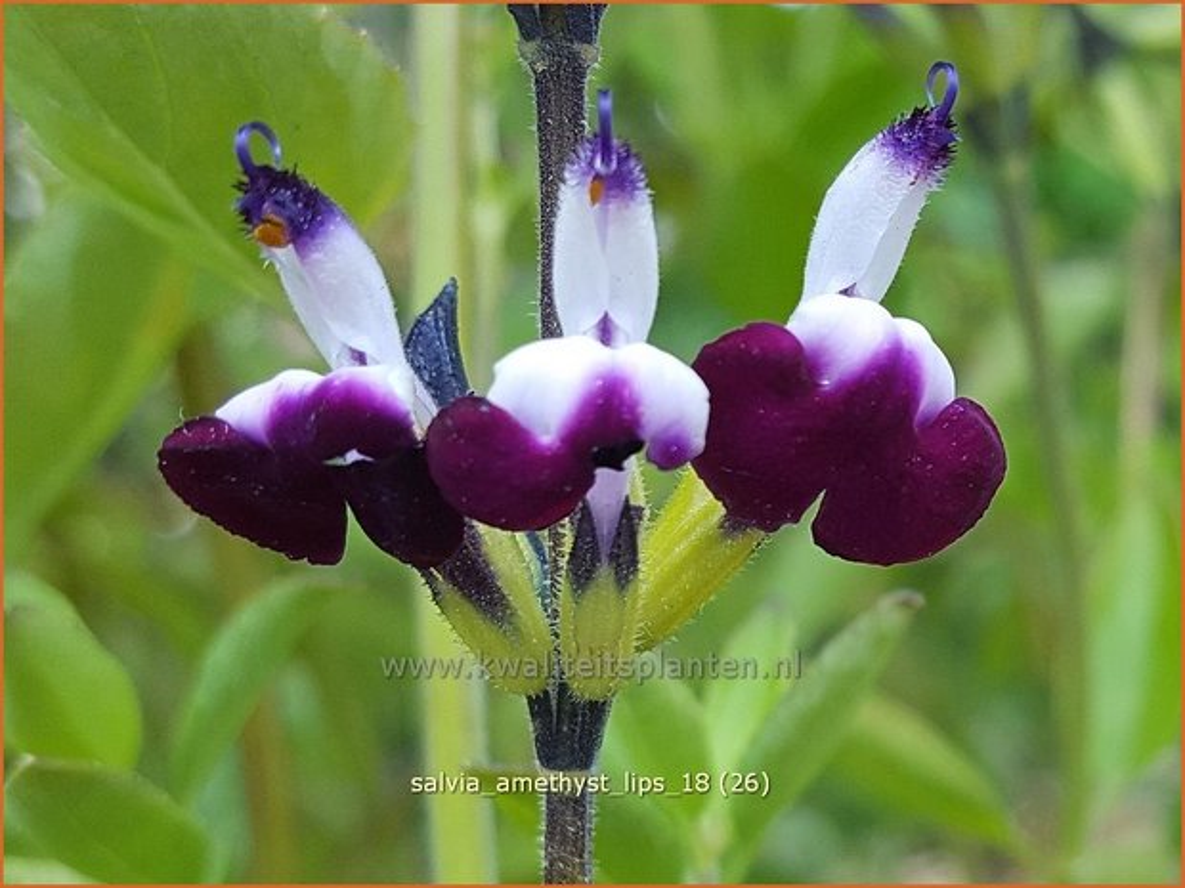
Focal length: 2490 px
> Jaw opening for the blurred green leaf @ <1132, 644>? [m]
0.008 m
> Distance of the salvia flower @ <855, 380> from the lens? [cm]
13.0 cm
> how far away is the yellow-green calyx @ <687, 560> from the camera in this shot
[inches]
5.5 in
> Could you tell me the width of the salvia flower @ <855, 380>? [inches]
0.6 in
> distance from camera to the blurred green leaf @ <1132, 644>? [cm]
23.7 cm
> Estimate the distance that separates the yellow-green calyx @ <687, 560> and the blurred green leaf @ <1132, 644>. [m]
0.108 m
